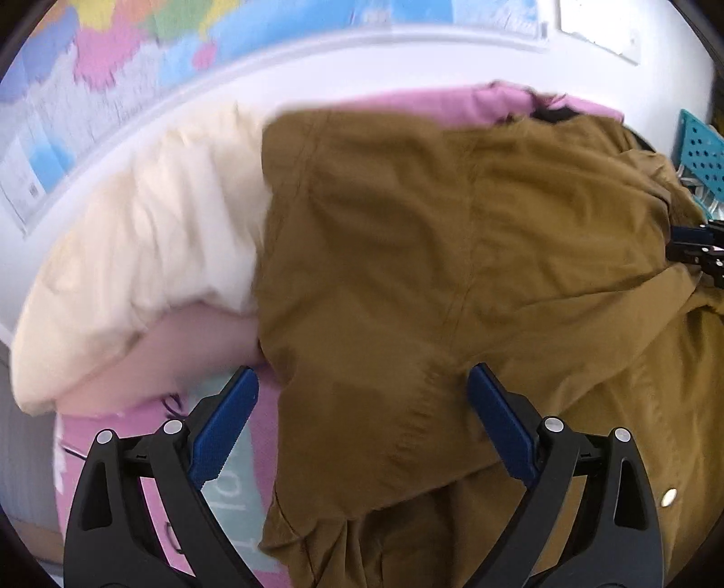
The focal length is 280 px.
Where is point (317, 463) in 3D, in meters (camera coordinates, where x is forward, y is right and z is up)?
(0.104, -0.019, -0.073)

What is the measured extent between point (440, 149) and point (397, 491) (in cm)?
17.5

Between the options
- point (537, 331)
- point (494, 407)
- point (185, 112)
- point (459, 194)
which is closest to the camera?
point (494, 407)

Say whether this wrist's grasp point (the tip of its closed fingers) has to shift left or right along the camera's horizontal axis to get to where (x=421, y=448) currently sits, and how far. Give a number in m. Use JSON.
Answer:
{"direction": "right", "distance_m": 0.025}

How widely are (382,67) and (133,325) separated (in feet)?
1.124

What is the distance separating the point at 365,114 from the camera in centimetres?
13.9

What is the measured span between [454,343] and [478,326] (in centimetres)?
1.4

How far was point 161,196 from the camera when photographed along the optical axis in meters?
0.137

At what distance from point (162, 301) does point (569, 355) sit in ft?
0.696

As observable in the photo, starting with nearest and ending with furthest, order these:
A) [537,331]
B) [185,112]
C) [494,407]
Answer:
[494,407] < [537,331] < [185,112]

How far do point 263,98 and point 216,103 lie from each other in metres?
0.059

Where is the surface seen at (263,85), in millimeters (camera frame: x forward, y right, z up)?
(250, -117, 248)

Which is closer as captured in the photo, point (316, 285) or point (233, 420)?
point (233, 420)

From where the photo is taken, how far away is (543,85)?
0.782 ft

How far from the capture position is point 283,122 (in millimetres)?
141

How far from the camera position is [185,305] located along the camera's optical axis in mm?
140

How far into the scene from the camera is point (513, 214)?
0.135 meters

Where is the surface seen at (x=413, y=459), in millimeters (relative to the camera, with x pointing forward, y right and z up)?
(99, 21, -68)

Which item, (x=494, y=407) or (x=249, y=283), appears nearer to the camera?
(x=494, y=407)

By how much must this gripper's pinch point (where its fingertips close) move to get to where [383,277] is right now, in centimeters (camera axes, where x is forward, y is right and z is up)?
(0.2, 1.0, 4.2)

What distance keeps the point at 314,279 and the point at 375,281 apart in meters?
0.030

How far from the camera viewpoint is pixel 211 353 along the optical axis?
14.3 centimetres

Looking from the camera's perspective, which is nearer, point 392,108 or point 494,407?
point 494,407

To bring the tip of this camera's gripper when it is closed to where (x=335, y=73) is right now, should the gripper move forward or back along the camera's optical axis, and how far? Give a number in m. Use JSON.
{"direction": "forward", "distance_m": 0.117}

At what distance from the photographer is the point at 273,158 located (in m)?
0.138

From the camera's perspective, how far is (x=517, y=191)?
0.141 metres

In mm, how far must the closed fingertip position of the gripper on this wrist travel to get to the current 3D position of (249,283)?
74
